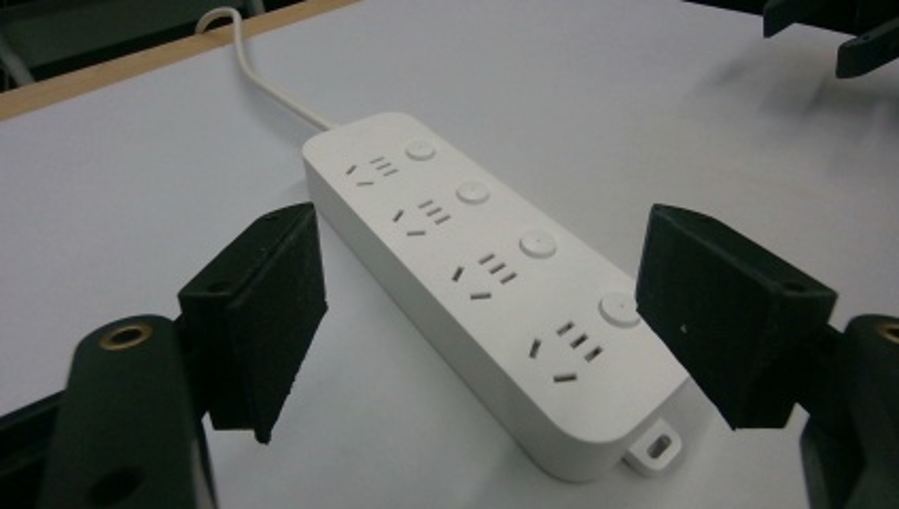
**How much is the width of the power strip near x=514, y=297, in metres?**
I'd estimate 0.073 m.

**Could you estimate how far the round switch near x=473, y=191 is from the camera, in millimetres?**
Around 213 mm.

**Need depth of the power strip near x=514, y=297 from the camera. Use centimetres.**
Estimated at 17.1 cm.

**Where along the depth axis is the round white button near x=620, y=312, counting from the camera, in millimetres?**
167 mm, roughly.

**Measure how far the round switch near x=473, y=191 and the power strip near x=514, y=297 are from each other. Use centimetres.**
About 6.2 cm, straight-line.

